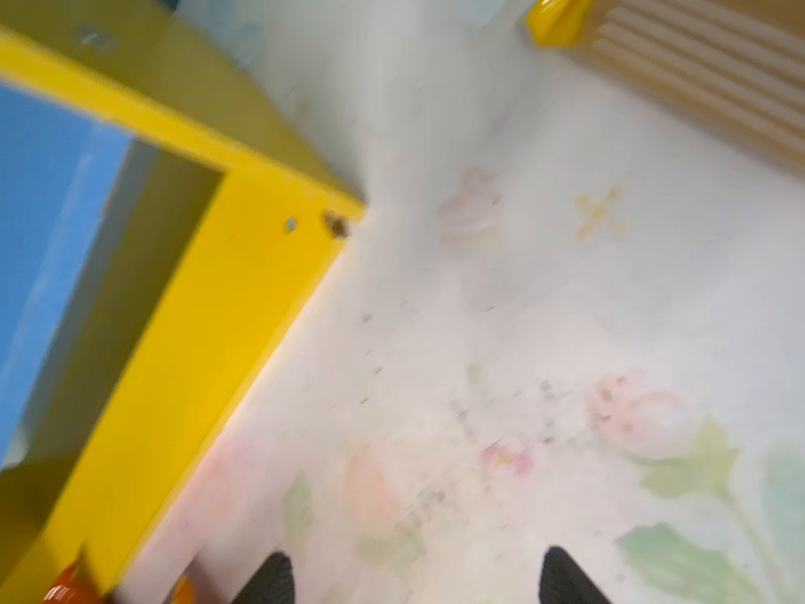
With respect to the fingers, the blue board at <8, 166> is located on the left.
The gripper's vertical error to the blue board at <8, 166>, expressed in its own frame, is 0.07 meters up.
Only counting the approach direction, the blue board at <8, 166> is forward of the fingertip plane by 0.13 meters.
